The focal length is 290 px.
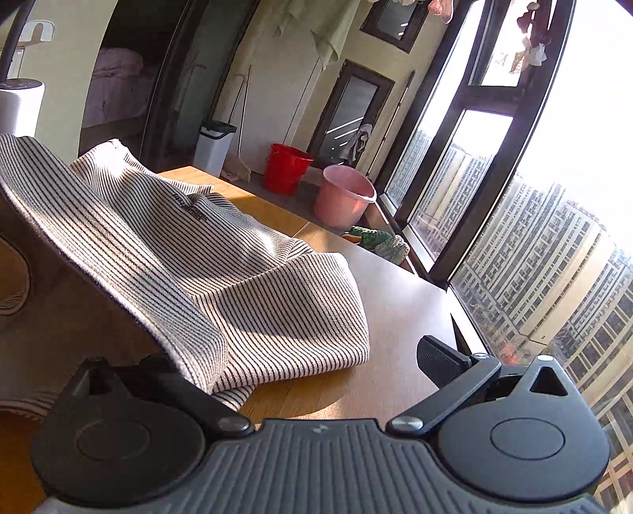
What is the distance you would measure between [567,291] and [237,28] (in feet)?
8.373

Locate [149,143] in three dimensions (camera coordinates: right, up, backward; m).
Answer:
(-0.944, 0.699, -1.326)

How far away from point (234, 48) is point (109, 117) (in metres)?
1.078

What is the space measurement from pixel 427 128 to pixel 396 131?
0.316 meters

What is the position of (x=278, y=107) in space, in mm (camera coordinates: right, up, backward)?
(-334, 1265, -2047)

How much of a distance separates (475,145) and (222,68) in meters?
1.891

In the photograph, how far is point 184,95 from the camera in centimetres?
169.4

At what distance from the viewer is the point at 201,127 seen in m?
1.654

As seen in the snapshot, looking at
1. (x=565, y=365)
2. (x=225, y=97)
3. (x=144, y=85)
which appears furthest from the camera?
(x=225, y=97)

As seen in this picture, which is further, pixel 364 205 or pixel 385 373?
pixel 364 205

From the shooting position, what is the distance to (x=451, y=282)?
128.0 cm

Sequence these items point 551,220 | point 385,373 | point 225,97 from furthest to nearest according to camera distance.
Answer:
1. point 225,97
2. point 551,220
3. point 385,373

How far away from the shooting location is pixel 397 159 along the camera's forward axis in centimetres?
228.2

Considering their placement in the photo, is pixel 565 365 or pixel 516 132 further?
pixel 516 132

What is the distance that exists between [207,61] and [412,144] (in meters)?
1.712

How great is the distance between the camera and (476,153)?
1295 mm

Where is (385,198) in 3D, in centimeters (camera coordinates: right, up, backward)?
(51.6, 57.4, -228.1)

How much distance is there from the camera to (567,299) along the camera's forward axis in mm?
666

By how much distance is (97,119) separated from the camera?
4.325 feet

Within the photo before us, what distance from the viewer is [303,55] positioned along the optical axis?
5.959 feet

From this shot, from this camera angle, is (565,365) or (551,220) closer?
(565,365)

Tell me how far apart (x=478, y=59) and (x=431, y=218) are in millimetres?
1068

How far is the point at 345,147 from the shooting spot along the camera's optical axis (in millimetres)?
2315
